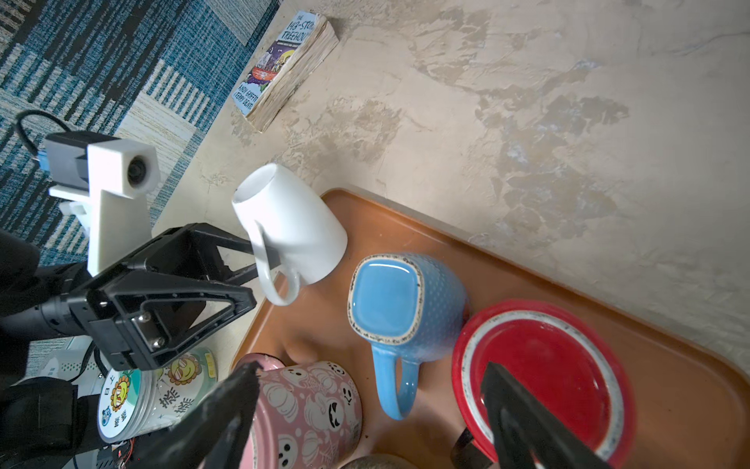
**Along the viewing direction, how far away is the red glazed mug seen at (540, 378)? Answer in cm.**
13.5 cm.

**How big is the sideways gap from the hand to the red glazed mug seen at (540, 378), and which way? Answer in cm.**
Right: 8.9 cm.

